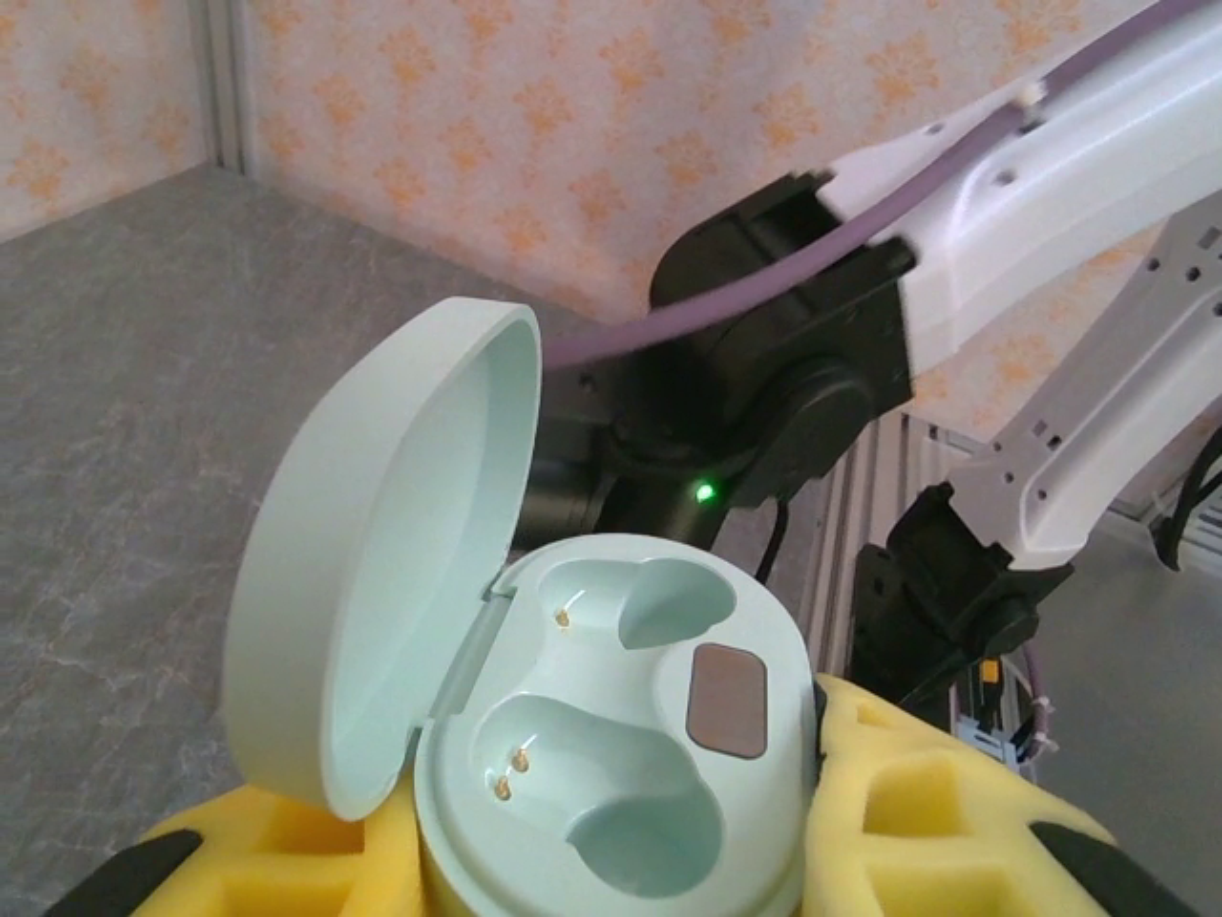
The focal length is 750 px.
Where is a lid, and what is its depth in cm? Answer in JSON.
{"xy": [375, 444], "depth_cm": 5.7}
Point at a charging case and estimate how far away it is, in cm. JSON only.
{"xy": [596, 705], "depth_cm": 7.9}
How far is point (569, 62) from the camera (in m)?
0.663
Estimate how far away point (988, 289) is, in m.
0.230
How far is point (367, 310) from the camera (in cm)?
66.6
